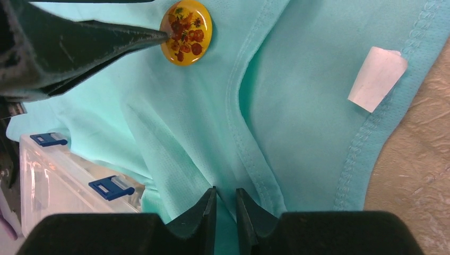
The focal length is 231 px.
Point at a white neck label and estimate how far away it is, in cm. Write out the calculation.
Position in the image: (377, 78)
Edges: (361, 68), (392, 87)
Size in the image = √((392 − 361)² + (87 − 68)²) = 36 px
Actual size ≈ 1.6 cm
Distance = focal length × actual size ÷ size in the image = 231 × 1.6 ÷ 36 = 10.3 cm
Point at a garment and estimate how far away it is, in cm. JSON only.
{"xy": [297, 106], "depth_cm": 12.8}
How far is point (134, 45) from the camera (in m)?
0.127
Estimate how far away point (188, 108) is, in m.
0.164
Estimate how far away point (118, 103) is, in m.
0.205
